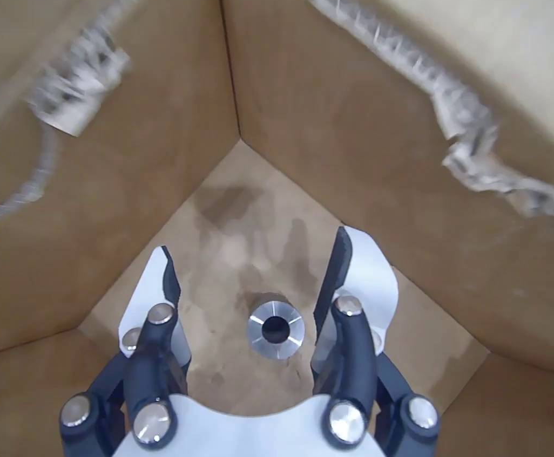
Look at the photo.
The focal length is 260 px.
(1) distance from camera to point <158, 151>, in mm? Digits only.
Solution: 160
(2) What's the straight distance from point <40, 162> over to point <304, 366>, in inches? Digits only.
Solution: 8.8
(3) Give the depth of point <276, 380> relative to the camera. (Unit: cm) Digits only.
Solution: 21.4
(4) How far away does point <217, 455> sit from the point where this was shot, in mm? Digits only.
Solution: 50
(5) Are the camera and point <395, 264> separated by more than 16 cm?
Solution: yep
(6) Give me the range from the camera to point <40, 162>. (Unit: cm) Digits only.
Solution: 9.9
